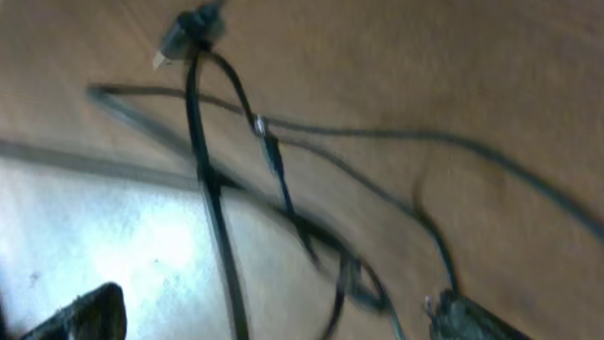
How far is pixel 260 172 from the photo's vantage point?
0.981 ft

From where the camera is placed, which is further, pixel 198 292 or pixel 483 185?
pixel 198 292

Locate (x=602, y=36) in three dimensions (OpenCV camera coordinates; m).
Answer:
(0.150, -0.067, 0.212)

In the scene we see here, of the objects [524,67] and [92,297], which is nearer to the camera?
[92,297]

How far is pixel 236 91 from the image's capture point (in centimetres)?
32.8

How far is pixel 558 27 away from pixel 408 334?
180 mm

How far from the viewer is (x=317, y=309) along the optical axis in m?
0.256

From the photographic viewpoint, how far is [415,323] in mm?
227

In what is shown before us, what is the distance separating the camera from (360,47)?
28.1 centimetres

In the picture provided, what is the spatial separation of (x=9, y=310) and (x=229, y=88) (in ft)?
1.091

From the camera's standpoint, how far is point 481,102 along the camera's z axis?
0.769ft

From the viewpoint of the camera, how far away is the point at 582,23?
0.218 m

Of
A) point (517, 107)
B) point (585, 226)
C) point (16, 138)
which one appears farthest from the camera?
point (16, 138)

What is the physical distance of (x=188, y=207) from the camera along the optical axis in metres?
0.327

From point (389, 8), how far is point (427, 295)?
0.591ft

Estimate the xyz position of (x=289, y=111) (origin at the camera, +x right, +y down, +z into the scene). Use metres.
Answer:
(-0.010, -0.042, 0.299)

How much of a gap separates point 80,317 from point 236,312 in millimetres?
221

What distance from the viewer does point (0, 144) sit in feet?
1.682

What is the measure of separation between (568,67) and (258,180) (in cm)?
19.5

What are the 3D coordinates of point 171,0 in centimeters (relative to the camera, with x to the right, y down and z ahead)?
(-12.8, -16.6, 39.9)

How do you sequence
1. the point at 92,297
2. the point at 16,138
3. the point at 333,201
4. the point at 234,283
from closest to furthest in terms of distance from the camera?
the point at 92,297, the point at 333,201, the point at 234,283, the point at 16,138

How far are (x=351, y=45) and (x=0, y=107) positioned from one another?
504 millimetres

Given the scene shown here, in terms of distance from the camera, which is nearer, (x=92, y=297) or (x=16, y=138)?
(x=92, y=297)
